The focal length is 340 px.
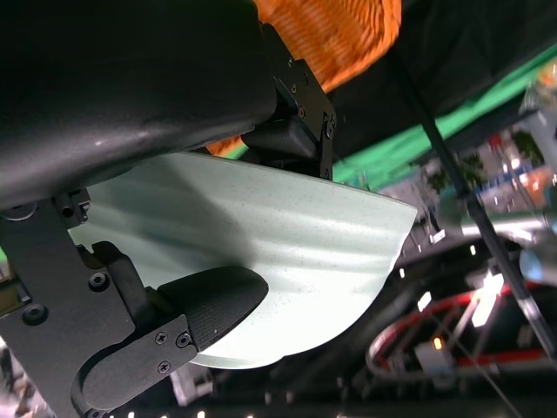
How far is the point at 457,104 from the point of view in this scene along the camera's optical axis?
691 millimetres

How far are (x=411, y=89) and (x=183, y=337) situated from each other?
0.73 metres

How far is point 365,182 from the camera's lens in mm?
1165

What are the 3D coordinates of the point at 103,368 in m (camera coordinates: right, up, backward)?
(-0.037, -0.032, -0.068)

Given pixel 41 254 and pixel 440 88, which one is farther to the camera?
pixel 440 88

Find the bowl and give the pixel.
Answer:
(287, 252)

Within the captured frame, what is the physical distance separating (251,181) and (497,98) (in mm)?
818

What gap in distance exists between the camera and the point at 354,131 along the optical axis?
81.4 centimetres

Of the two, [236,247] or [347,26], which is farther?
[347,26]

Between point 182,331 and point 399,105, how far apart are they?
753mm

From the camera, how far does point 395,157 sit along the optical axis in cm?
96.5

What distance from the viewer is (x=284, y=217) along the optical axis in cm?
10.4

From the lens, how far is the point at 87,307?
0.217 feet

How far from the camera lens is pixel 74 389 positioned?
6.6cm

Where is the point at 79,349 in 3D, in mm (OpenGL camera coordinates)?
(-40, -27, -66)

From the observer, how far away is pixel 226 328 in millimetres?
92

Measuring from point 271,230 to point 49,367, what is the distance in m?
0.06

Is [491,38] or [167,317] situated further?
[491,38]
